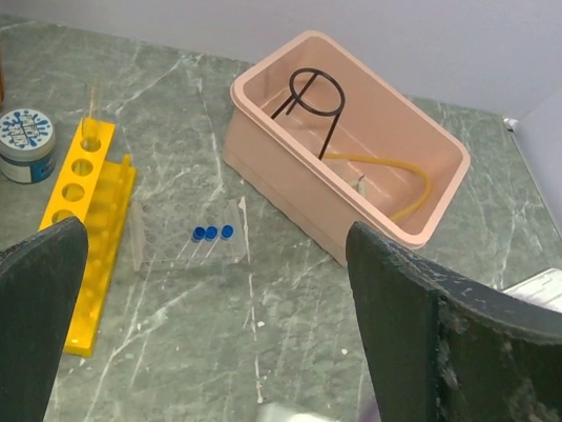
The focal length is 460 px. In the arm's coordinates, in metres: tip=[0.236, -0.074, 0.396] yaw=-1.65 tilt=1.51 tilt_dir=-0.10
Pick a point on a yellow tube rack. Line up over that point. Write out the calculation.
Yellow tube rack: pixel (88, 169)
Going straight down, the gripper lands at: (103, 404)
Error right in the image ≈ -0.060 m
Error up in the image ≈ 0.216 m
Image right, in the arm's axes = (cos(yaw), sin(yaw)) = (cos(-1.65), sin(-1.65)) = (-0.079, -0.997)
Image up, in the arm's axes = (-sin(yaw), cos(yaw)) = (0.997, -0.079)
Move = error right × image right + error up × image up = -0.060 × (-0.079, -0.997) + 0.216 × (0.997, -0.079) = (0.220, 0.043) m
Goal = tip + move = (0.236, -0.074) + (0.220, 0.043) = (0.456, -0.031) m
Length of the move = √(0.220² + 0.043²) = 0.224 m
Lined up already (within 0.02 m)? 0.224 ≥ 0.02, so no
